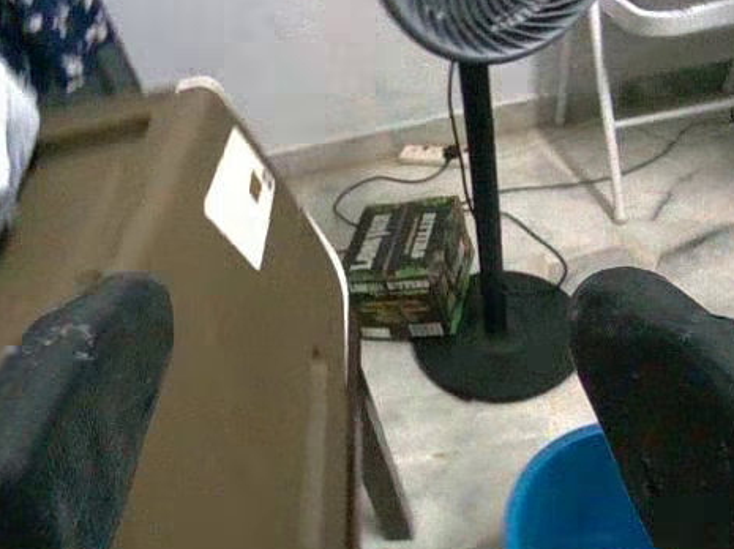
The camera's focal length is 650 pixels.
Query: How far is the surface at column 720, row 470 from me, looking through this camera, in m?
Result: 0.069 metres.
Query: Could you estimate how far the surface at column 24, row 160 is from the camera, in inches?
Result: 14.8 inches.
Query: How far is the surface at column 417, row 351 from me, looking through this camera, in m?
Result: 1.082 metres.
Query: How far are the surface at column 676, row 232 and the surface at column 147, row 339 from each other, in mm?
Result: 1262 millimetres.
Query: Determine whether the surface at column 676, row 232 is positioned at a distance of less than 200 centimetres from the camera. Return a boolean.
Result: True
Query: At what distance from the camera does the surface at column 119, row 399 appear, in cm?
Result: 7.7 centimetres.
